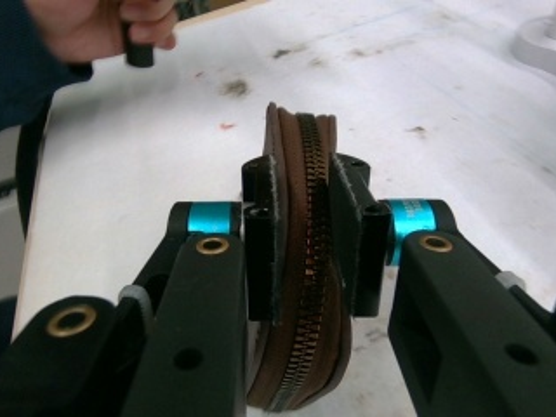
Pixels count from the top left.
How far into the scene is the pouch near x=304, y=261, counting from the camera? I need it in centimetres.
Answer: 10.7 cm
which is deeper the spot at x=84, y=125 or the spot at x=511, y=266
Answer: the spot at x=84, y=125
Tell me the distance between the pouch near x=304, y=261 and the spot at x=553, y=91. I need it in centimetres.
Answer: 24.8 cm
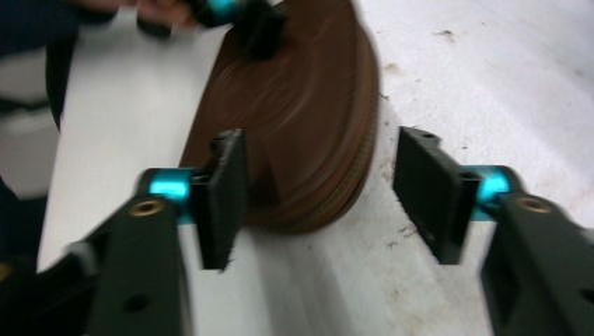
How far into the scene is the spot at x=506, y=79, counting from the camera? I need it in centimetres.
Answer: 17.0 cm
which is deeper the pouch near x=294, y=105 or the spot at x=499, y=261
Answer: the pouch near x=294, y=105
Tell me the distance between the spot at x=269, y=217 and the pouch near x=294, y=105. I need it in centimetres.
Answer: 5.0 cm
